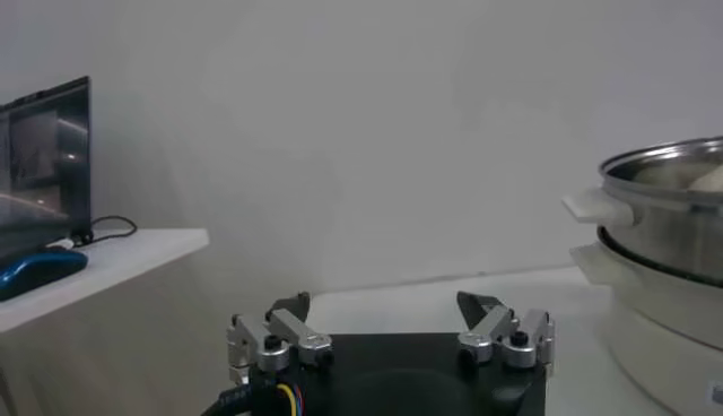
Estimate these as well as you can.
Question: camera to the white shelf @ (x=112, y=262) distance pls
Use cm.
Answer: 40.8

